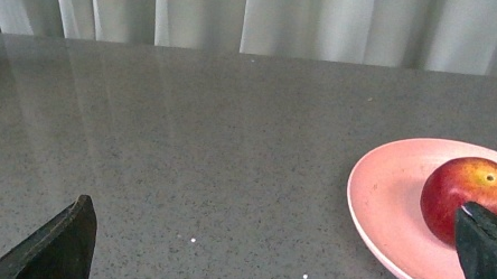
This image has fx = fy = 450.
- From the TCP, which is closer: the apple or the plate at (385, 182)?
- the apple
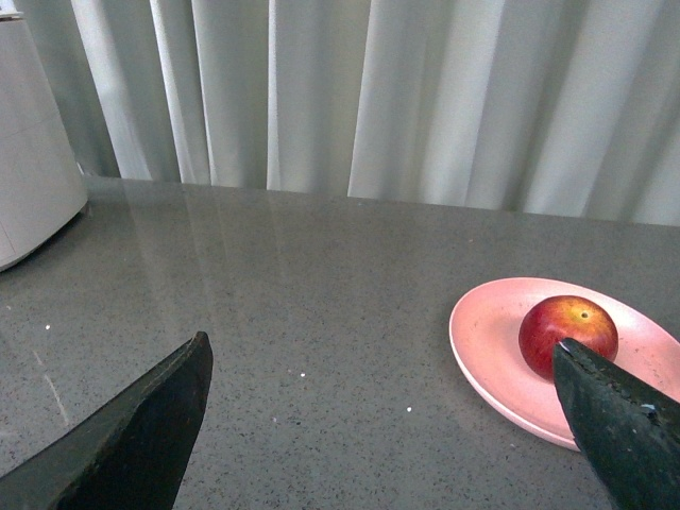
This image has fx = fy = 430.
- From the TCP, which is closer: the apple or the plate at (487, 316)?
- the apple
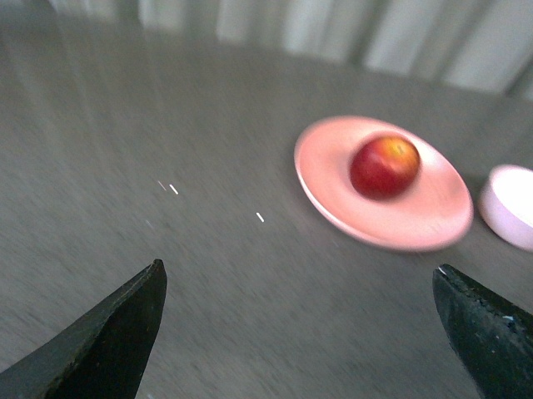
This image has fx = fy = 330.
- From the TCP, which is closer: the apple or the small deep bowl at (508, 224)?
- the apple
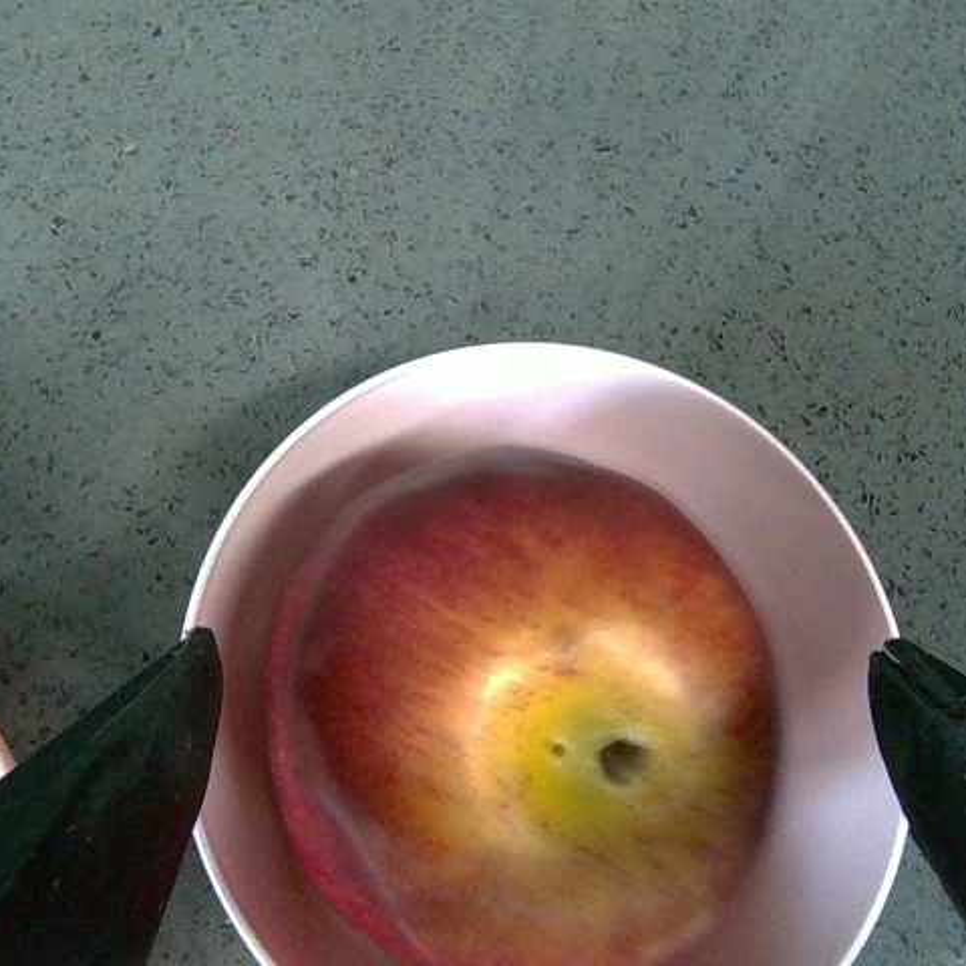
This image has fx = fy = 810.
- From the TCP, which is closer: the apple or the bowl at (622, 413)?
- the apple
